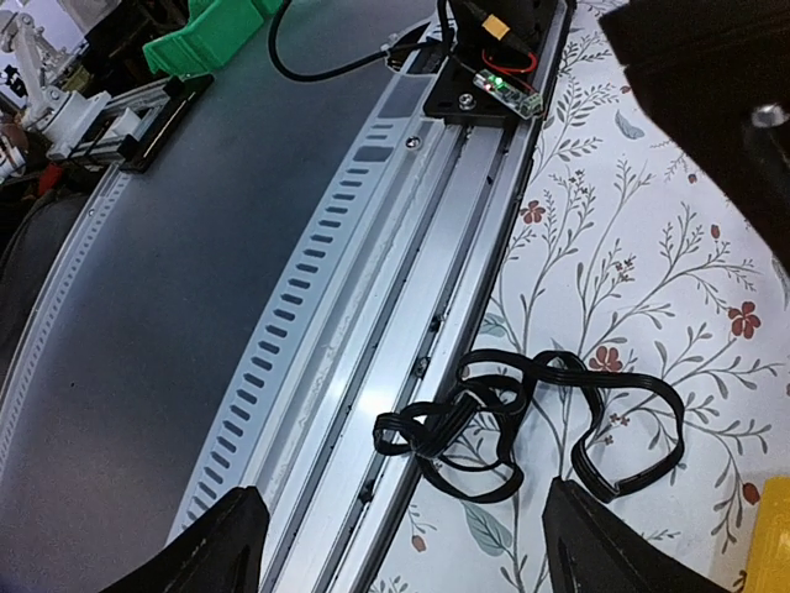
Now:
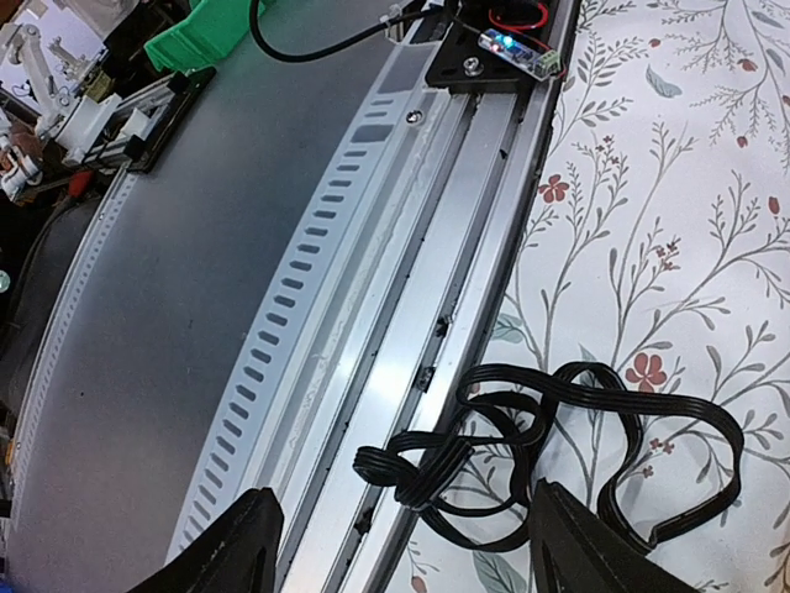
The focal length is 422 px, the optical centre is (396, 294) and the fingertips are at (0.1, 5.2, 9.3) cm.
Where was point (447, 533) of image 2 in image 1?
[447, 488]
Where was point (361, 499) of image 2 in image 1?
[364, 472]
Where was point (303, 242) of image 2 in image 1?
[308, 247]
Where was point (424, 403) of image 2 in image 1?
[420, 388]
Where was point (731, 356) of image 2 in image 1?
[675, 350]
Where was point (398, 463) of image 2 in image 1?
[412, 424]
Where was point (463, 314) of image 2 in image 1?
[455, 313]
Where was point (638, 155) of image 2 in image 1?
[604, 186]
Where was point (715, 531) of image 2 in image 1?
[666, 489]
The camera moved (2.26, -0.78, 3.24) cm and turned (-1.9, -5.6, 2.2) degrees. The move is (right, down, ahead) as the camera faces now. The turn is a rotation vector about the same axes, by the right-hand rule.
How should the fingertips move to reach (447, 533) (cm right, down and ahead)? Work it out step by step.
Match in image 1: (447, 488)
Lens distortion: too large to triangulate
Estimated depth ≈ 13.8 cm
Right of the camera ≈ 1.9 cm
Down from the camera ≈ 8.8 cm
From the fingertips = (right, down, depth) − fingertips = (1.9, 8.8, 13.8) − (0.1, 5.2, 9.3) = (1.8, 3.6, 4.5) cm
Would closing now pinch that exact spot? no
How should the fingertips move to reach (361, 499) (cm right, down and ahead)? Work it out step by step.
Match in image 1: (364, 472)
Lens distortion: noticeable, but triangulation still works here
Corrected for the turn = (364, 472) rotated by (1.9, 5.6, -2.2) degrees = (412, 456)
Shift in x = 412 − 361 = 51 px
Pixels from centre = 412 − 396 = 16 px
Depth = (focal length × move right − pixels from centre × move ahead) / shift = (422 × 2.26 − 16 × 3.24) / 51 = (953.72 − 51.84) / 51 = 901.88 / 51 = 17.7 cm
Right of the camera ≈ -1.6 cm
Down from the camera ≈ 9.4 cm
From the fingertips = (right, down, depth) − fingertips = (-1.6, 9.4, 17.7) − (0.1, 5.2, 9.3) = (-1.7, 4.2, 8.4) cm
Would closing now pinch that exact spot? no
